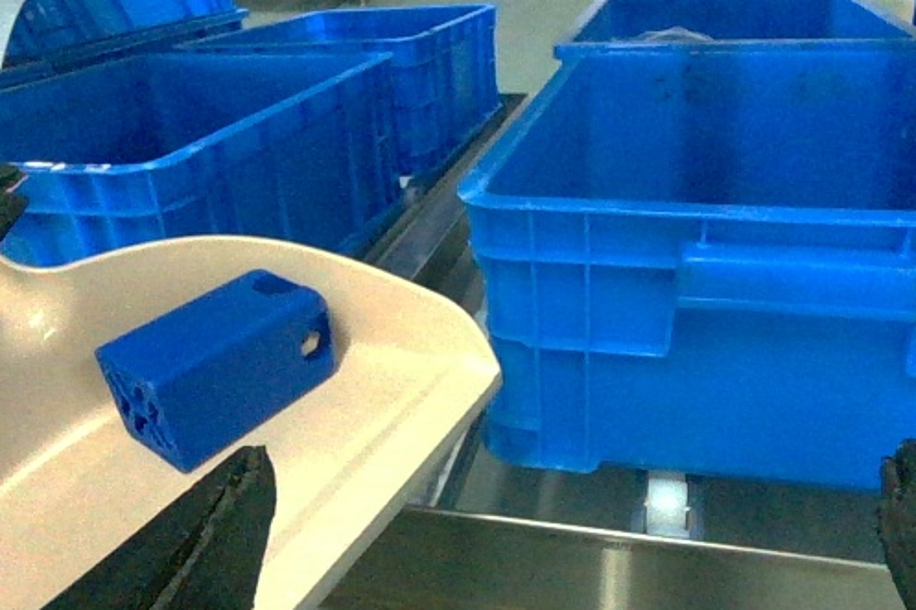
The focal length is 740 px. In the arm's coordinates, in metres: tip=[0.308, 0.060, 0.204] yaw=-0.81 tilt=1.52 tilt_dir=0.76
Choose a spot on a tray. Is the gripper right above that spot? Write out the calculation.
Tray: pixel (26, 456)
Going straight down, the gripper lands: below the image
Gap right in the image: about -0.210 m
Gap up in the image: about 0.139 m
Image right, in the arm's axes = (cos(yaw), sin(yaw)) = (cos(-0.81), sin(-0.81)) = (0.689, -0.724)
Image up, in the arm's axes = (-sin(yaw), cos(yaw)) = (0.724, 0.689)
Move = gap right * image right + gap up * image up = -0.210 * (0.689, -0.724) + 0.139 * (0.724, 0.689) = (-0.044, 0.248) m
New position = tip + move = (0.308, 0.060) + (-0.044, 0.248) = (0.264, 0.308) m
Length of the move = sqrt((-0.044)^2 + 0.248^2) = 0.252 m
Lined up (within 0.02 m)? 0.252 >= 0.02, so no
